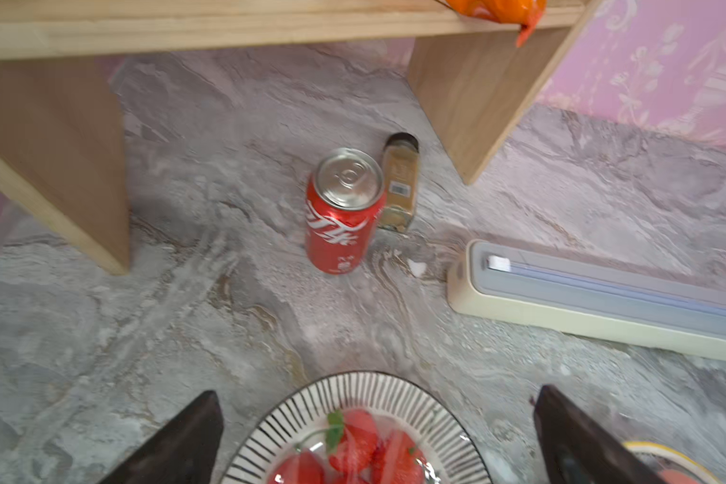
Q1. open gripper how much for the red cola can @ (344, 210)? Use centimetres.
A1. 5.7 cm

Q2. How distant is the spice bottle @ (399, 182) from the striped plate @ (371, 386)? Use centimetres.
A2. 18.6 cm

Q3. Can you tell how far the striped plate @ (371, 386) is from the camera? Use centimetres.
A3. 25.2 cm

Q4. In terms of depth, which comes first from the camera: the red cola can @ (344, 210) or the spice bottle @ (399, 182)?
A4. the red cola can

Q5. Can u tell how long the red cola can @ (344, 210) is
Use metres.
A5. 0.115 m

